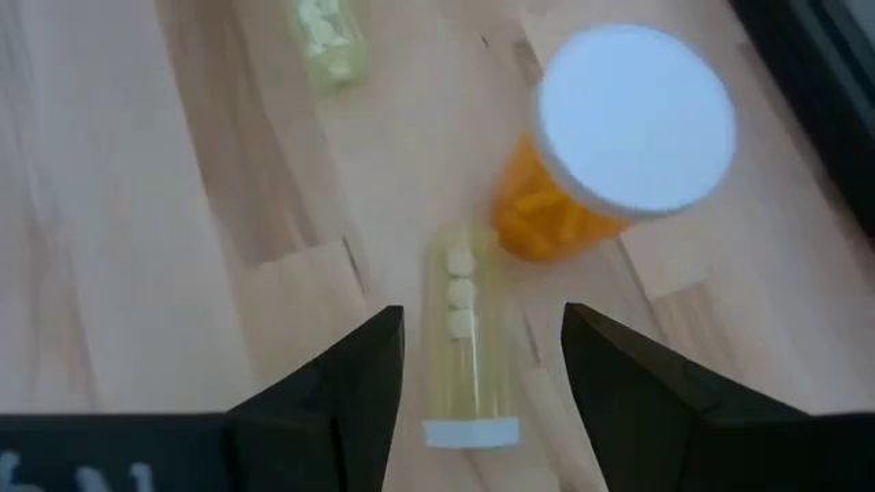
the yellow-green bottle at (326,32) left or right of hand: left
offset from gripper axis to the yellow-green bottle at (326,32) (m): 0.054 to the left, then 0.074 up
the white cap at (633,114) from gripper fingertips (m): 0.058
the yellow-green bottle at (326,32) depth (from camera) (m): 0.164
